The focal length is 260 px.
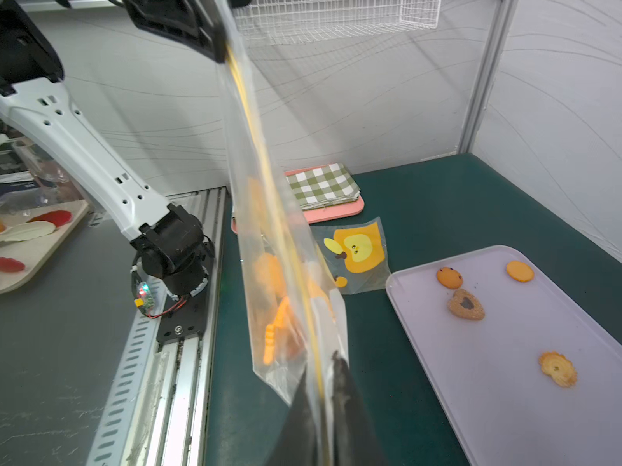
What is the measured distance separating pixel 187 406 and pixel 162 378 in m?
0.059

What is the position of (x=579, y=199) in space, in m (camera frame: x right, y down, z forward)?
(0.558, -0.064, 0.516)

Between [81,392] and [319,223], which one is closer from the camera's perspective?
[81,392]

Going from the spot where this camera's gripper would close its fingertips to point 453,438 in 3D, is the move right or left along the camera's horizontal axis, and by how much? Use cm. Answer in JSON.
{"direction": "right", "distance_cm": 16.4}

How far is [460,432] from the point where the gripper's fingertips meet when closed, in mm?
325

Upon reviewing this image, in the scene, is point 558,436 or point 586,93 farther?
point 586,93

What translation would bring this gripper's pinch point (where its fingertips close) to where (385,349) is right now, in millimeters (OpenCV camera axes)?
(107, 113, 291)

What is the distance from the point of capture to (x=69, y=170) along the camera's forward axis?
33.4cm

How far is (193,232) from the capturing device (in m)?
0.410

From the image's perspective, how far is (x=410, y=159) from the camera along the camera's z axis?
0.796 metres

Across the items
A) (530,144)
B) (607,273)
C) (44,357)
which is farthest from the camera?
(530,144)

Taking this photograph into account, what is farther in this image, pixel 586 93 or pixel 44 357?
pixel 586 93

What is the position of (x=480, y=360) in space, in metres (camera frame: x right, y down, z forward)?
(0.240, 0.169, 0.363)

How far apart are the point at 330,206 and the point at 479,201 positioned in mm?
365

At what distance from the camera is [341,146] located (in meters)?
0.726

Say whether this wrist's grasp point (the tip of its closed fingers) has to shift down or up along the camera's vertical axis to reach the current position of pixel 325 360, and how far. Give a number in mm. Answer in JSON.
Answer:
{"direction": "up", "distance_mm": 18}

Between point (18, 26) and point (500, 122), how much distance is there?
902 millimetres

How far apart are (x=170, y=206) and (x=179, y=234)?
4.1 centimetres

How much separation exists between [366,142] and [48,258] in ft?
2.555

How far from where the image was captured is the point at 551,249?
498mm

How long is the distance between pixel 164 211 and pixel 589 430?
1.980ft

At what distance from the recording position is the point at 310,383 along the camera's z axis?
0.066 meters

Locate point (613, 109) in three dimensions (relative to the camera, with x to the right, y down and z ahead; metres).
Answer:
(0.538, -0.205, 0.433)

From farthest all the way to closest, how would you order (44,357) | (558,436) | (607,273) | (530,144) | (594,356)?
(530,144) > (607,273) > (44,357) > (594,356) > (558,436)

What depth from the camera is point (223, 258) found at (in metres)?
0.545

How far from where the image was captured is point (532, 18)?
0.541m

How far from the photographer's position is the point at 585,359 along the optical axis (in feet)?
1.155
